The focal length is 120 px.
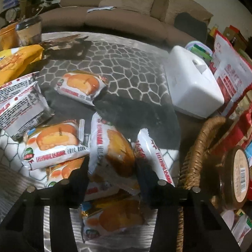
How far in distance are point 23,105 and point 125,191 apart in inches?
7.13

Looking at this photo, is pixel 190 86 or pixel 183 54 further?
pixel 183 54

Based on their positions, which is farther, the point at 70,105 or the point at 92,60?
the point at 92,60

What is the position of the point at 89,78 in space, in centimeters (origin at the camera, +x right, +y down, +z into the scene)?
(-6.2, -8.5, 19.0)

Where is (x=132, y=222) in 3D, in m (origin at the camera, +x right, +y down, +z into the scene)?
(0.012, 0.116, 0.109)

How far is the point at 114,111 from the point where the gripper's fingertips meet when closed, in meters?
0.105

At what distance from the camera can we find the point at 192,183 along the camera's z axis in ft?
0.361

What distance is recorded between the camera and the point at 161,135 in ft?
0.693

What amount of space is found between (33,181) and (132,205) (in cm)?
14.7

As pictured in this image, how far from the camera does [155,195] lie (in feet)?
0.224

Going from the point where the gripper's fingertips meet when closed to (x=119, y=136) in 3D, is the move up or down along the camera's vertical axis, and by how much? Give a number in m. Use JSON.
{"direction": "up", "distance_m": 0.027}

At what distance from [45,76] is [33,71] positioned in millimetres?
45

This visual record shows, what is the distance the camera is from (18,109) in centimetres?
11.6

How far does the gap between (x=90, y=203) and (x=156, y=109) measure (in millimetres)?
203

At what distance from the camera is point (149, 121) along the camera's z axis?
0.717ft

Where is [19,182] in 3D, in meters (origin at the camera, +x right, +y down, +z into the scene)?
(-0.166, 0.089, 0.114)

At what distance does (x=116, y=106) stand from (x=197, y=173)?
0.171m

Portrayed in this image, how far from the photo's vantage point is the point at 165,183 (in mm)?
80

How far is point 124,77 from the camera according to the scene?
257mm

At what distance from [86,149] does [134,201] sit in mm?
88

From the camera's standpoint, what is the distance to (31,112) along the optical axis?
5.31 inches

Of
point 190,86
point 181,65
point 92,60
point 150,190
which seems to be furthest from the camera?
point 92,60

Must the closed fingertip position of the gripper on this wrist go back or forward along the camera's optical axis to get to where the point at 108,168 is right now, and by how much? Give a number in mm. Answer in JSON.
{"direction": "back", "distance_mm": 25}

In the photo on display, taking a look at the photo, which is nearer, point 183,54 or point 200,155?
point 200,155

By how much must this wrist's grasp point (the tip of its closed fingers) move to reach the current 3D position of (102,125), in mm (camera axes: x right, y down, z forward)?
(-15, -40, 11)

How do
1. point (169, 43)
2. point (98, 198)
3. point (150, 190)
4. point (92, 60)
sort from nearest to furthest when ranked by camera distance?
point (150, 190) < point (98, 198) < point (92, 60) < point (169, 43)

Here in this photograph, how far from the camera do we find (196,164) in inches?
4.84
